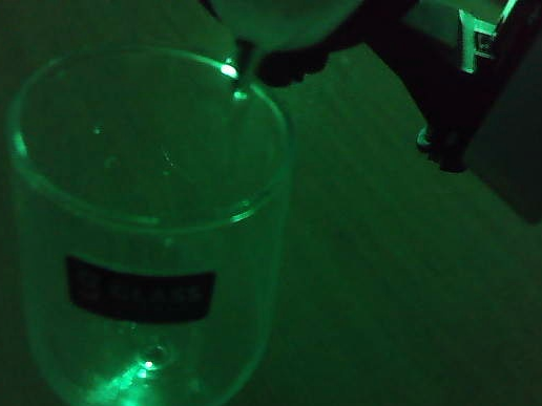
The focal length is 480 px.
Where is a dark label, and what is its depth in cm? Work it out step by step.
Pixel: (123, 296)
Endpoints: (68, 285), (210, 301)
Apparent size = sqrt((210 - 68)**2 + (301 - 285)**2) = 143 px
True size ~ 2.8 cm
Depth = focal length * true size / apparent size = 480 * 2.8 / 143 = 9.4 cm
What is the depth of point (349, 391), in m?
0.307
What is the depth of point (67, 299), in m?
0.100
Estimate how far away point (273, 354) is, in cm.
31.4
